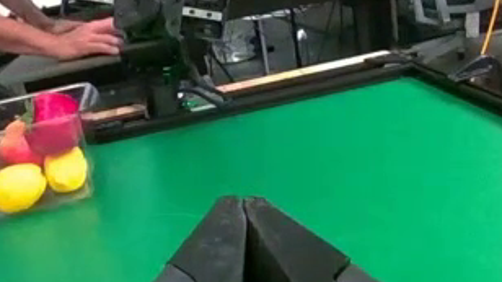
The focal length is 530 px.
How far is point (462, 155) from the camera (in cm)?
52.4
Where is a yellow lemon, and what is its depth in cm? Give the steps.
Pixel: (17, 185)
Endpoints: (8, 167), (22, 210)
Apparent size = √((22 - 8)² + (210 - 167)²) = 45 px
Actual size ≈ 5.0 cm
Distance = focal length · actual size / apparent size = 530 · 5.0 / 45 = 58.9 cm
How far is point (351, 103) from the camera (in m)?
0.732
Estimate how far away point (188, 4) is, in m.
0.613
